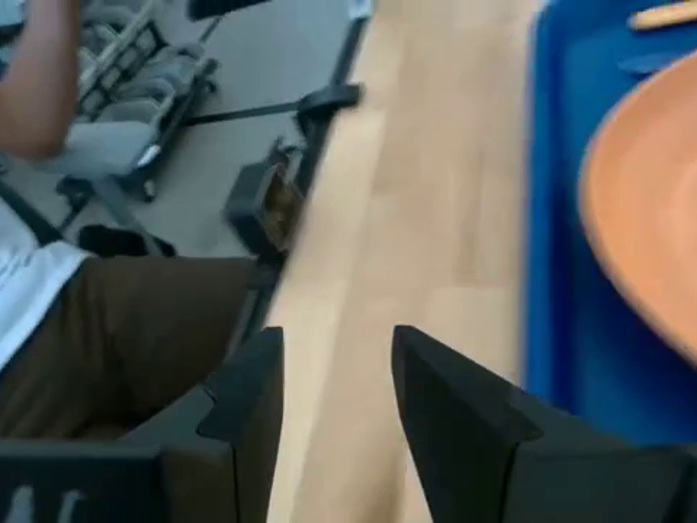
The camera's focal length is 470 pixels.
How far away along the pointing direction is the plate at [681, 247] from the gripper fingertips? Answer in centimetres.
10.0 centimetres
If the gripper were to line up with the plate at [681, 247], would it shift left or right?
Right
